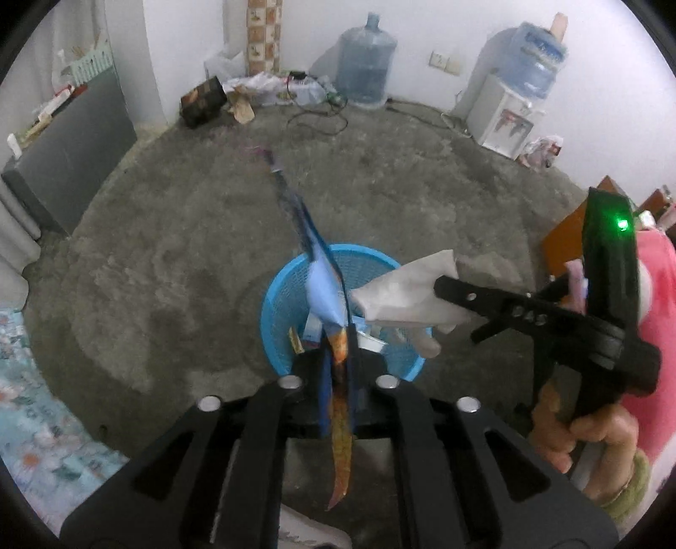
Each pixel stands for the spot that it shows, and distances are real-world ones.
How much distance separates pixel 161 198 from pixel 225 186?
0.237 meters

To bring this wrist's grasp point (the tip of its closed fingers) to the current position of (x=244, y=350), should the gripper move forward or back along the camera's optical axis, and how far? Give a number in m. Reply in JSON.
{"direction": "forward", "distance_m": 0.397}

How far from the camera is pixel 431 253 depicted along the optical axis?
703 mm

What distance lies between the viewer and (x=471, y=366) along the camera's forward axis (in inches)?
22.47

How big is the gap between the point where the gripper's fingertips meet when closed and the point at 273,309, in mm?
257

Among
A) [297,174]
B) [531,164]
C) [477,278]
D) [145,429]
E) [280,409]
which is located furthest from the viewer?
[531,164]

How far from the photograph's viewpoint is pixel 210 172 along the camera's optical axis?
2.469 feet

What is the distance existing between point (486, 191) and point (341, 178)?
0.592 metres

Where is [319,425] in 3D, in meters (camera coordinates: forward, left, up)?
(0.065, 0.006, -0.045)

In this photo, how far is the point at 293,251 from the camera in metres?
0.654

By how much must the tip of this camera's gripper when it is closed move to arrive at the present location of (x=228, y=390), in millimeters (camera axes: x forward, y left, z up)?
(351, 240, -227)

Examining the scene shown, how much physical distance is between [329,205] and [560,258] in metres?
0.864

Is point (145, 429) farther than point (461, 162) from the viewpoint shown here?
No

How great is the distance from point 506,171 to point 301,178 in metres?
0.977

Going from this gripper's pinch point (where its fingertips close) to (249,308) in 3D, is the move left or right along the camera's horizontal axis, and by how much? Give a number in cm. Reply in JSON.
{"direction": "left", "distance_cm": 20.8}

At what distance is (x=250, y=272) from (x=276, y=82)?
899 millimetres

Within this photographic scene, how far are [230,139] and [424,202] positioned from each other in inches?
29.75

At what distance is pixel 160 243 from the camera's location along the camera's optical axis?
0.614 m

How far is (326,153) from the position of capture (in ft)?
2.769

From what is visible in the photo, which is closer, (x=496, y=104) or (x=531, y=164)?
(x=496, y=104)

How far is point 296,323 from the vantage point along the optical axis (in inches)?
19.00

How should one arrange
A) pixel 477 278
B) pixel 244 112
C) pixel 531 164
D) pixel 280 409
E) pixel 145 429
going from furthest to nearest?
pixel 531 164 > pixel 244 112 > pixel 477 278 > pixel 145 429 > pixel 280 409

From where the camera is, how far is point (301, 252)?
2.134 feet

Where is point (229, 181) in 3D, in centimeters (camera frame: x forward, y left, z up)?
(74.0, 35.0, 28.1)

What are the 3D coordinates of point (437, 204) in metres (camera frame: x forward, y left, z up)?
(0.802, -0.328, 0.219)

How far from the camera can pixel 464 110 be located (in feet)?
3.714

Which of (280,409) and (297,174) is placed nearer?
(280,409)
